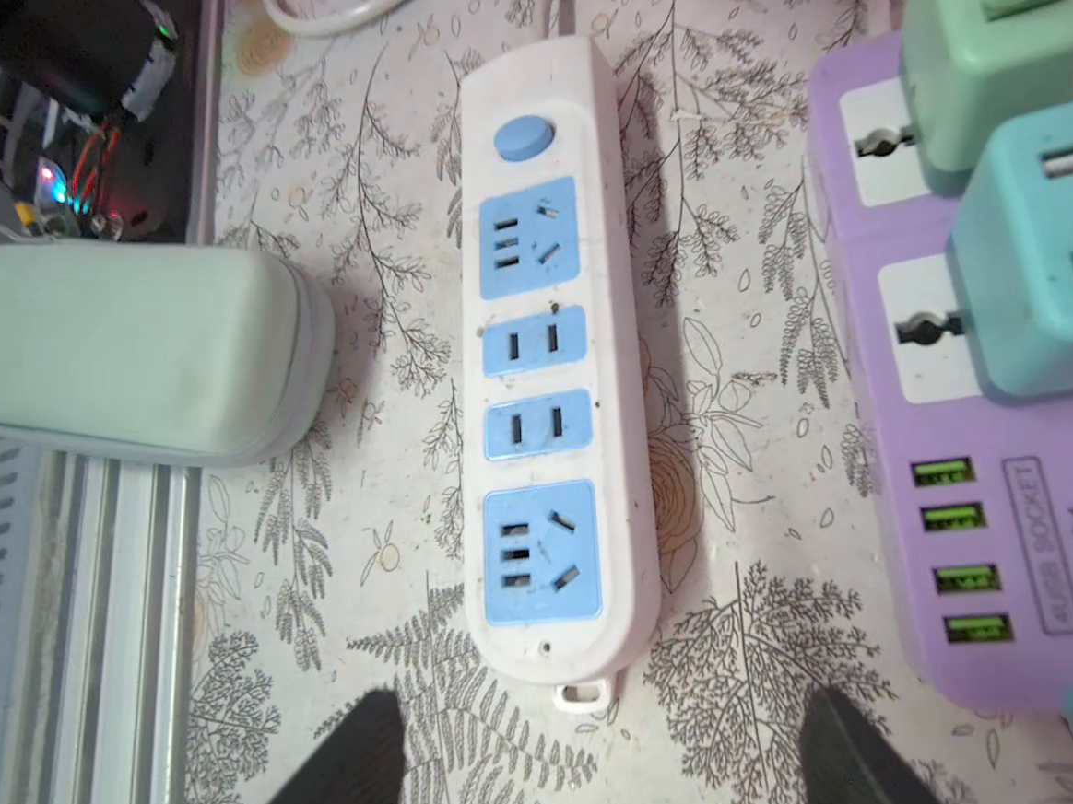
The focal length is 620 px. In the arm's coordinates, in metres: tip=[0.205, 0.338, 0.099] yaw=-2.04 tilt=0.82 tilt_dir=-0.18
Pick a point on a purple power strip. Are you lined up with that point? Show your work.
Purple power strip: pixel (1038, 603)
Going straight down, the gripper lands at: (686, 665)
Offset right in the picture ≈ 0.079 m
Offset up in the picture ≈ 0.017 m
Picture right, in the arm's axes = (cos(yaw), sin(yaw)) = (cos(-2.04), sin(-2.04)) = (-0.452, -0.892)
Picture up, in the arm's axes = (-sin(yaw), cos(yaw)) = (0.892, -0.452)
Move = offset right × picture right + offset up × picture up = 0.079 × (-0.452, -0.892) + 0.017 × (0.892, -0.452) = (-0.021, -0.078) m
Goal = tip + move = (0.205, 0.338) + (-0.021, -0.078) = (0.184, 0.260) m
Distance to move = √((-0.021)² + (-0.078)²) = 0.081 m
Lined up (within 0.02 m)? 0.081 ≥ 0.02, so no
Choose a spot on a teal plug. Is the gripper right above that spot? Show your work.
Teal plug: pixel (1063, 331)
Going straight down, the gripper lands at: (686, 665)
Offset right in the picture ≈ 0.076 m
Offset up in the picture ≈ 0.055 m
Picture right, in the arm's axes = (cos(yaw), sin(yaw)) = (cos(-2.04), sin(-2.04)) = (-0.452, -0.892)
Picture up, in the arm's axes = (-sin(yaw), cos(yaw)) = (0.892, -0.452)
Move = offset right × picture right + offset up × picture up = 0.076 × (-0.452, -0.892) + 0.055 × (0.892, -0.452) = (0.015, -0.093) m
Goal = tip + move = (0.205, 0.338) + (0.015, -0.093) = (0.220, 0.245) m
Distance to move = √(0.015² + (-0.093)²) = 0.094 m
Lined up (within 0.02 m)? 0.094 ≥ 0.02, so no
